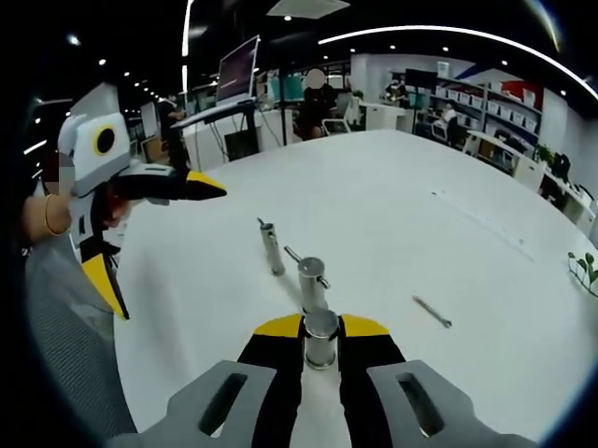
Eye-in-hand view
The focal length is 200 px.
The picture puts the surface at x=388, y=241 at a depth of 10 inches.
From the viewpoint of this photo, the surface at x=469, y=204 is 12 inches away.
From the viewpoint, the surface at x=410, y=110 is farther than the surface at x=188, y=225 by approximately 106 inches.
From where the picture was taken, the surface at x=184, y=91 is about 125 inches away.
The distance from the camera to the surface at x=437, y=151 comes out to 24 inches.
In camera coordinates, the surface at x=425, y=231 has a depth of 10 inches.
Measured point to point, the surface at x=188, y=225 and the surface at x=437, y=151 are 32 inches apart.
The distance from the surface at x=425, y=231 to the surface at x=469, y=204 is 7 inches.
